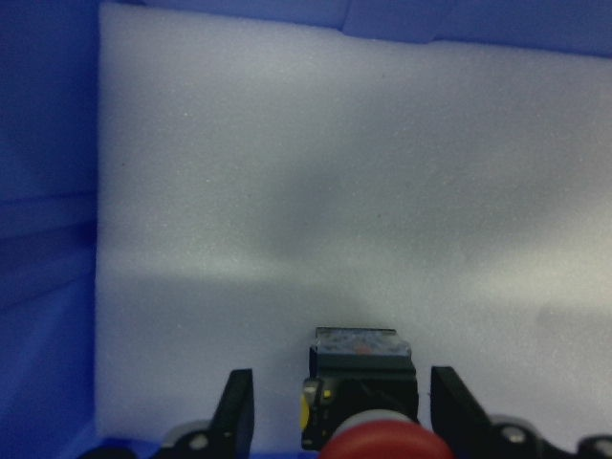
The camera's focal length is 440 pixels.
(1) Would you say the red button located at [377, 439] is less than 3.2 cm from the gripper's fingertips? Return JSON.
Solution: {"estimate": false}
